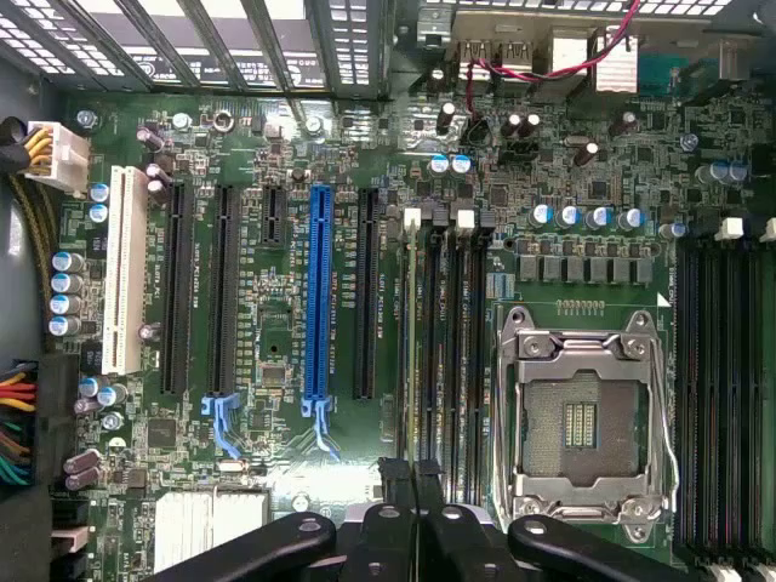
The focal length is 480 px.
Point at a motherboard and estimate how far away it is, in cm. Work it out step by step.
Pixel: (343, 287)
Edge pixels: (59, 338), (676, 332)
Apparent size = √((676 − 59)² + (338 − 332)²) = 617 px
Actual size ≈ 27.5 cm
Depth = focal length × actual size ÷ apparent size = 480 × 27.5 ÷ 617 = 21.4 cm
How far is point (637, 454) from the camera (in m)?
0.211
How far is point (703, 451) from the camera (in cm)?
21.0
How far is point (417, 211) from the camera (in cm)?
19.5
